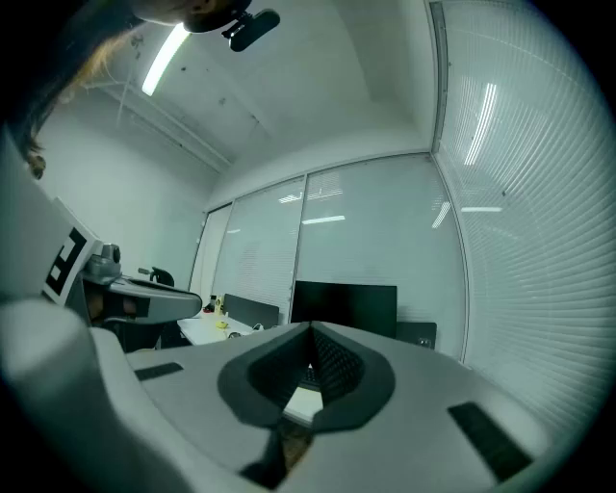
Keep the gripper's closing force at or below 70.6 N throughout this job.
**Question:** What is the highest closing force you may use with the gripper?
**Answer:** 70.6 N

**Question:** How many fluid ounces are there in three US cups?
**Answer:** Three US cups equal 24 US fluid ounces.

**Question:** I want to know how far point column 274, row 219 is from the camera. (in m) No need to be exact.
**Answer:** 1.5 m

**Question:** Need to know the nearer one: point column 424, row 219 or point column 269, row 206.
**Answer:** Point column 424, row 219

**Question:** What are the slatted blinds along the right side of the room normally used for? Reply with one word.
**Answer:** Shading

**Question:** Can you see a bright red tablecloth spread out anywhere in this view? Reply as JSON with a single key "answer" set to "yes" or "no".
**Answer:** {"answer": "no"}

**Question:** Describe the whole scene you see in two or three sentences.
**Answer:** This is a wide, fisheye view of an indoor office-like room with pale walls, glass partitions and blinds. A grey gripper with dark textured jaws fills the foreground, and behind it are a dark screen and a white desk with small items on it. A bright strip light hangs from the ceiling, and part of a person's head seems to show at the top left.

